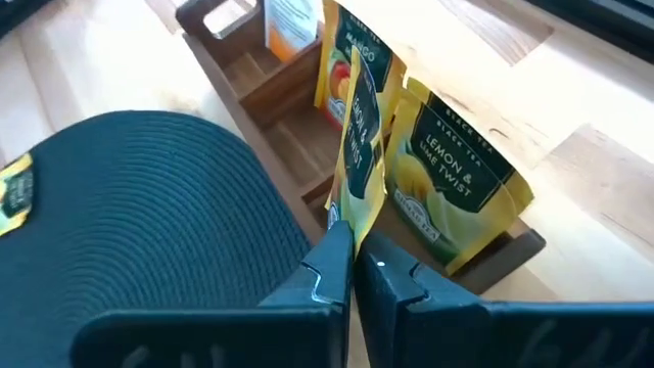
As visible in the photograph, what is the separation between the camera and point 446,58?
0.228 meters

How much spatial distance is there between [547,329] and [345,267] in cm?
4.3

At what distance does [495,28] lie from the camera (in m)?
0.227

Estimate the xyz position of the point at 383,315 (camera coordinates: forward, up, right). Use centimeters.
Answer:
(7.3, -2.9, 1.3)

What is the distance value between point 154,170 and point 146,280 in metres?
0.083

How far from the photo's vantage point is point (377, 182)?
0.092 m

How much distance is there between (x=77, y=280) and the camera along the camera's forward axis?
0.235m

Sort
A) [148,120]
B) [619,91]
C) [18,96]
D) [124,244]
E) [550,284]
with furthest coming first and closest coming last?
[18,96] → [148,120] → [124,244] → [619,91] → [550,284]

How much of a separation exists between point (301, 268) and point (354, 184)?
0.126ft

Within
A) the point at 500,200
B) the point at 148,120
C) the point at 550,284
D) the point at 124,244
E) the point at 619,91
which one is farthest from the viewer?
the point at 148,120

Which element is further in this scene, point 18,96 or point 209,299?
point 18,96

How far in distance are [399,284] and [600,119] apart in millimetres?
195

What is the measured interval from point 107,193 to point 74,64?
0.176 metres

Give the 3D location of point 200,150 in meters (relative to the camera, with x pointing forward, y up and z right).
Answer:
(0.252, 0.025, -0.094)

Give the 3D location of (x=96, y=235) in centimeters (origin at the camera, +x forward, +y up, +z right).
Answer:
(24.6, -3.8, -17.0)

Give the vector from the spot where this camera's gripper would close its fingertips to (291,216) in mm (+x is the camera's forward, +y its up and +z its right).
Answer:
(103, -2, -32)

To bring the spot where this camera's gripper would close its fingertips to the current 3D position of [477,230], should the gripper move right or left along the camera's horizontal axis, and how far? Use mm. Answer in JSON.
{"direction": "right", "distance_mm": 56}

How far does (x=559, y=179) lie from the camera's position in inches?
7.14

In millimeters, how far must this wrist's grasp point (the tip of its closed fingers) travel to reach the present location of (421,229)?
75

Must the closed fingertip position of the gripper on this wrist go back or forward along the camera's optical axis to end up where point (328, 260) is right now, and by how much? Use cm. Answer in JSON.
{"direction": "back", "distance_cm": 3.3}

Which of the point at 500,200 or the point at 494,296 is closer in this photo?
the point at 500,200

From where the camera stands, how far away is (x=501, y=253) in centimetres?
15.4

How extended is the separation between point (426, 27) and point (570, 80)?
100 millimetres

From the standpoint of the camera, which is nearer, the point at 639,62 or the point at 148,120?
the point at 639,62

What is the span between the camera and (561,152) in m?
0.186

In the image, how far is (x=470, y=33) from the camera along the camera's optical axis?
0.757 feet

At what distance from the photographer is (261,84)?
0.204 m
